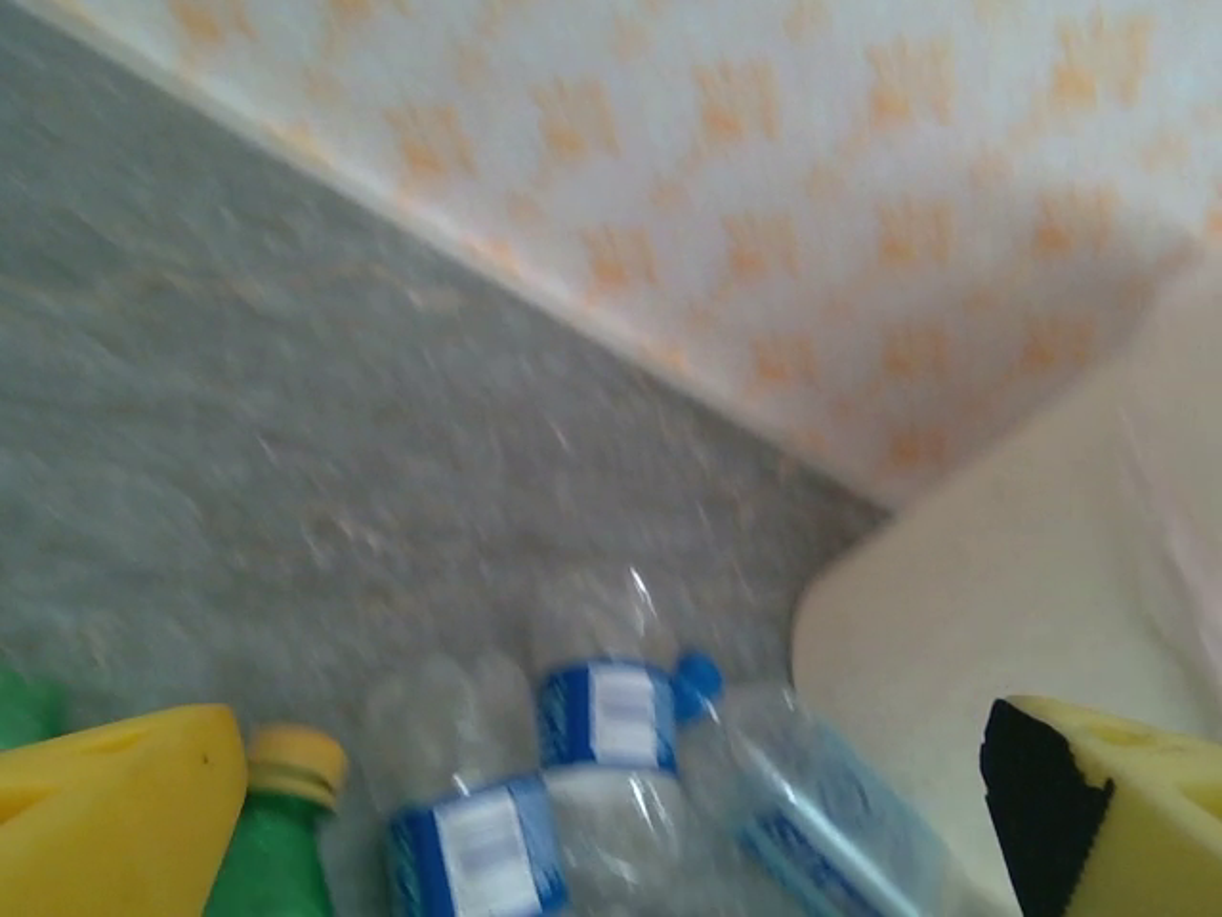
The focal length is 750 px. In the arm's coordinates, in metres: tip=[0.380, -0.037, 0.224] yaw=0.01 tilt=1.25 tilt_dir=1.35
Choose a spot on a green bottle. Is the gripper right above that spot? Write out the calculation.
Green bottle: at (277, 851)
Spot straight below the gripper: below the picture
Gap right in the picture ≈ -0.003 m
Gap up in the picture ≈ 0.021 m
Picture right, in the arm's axes = (cos(yaw), sin(yaw)) = (cos(0.01), sin(0.01)) = (1.000, 0.010)
Picture up, in the arm's axes = (-sin(yaw), cos(yaw)) = (-0.010, 1.000)
Move = gap right × picture right + gap up × picture up = -0.003 × (1.000, 0.010) + 0.021 × (-0.010, 1.000) = (-0.003, 0.021) m
Target = tip + move = (0.380, -0.037) + (-0.003, 0.021) = (0.377, -0.016) m
Length of the move = √((-0.003)² + 0.021²) = 0.021 m
Lined up (within 0.02 m)? 0.021 ≥ 0.02, so no
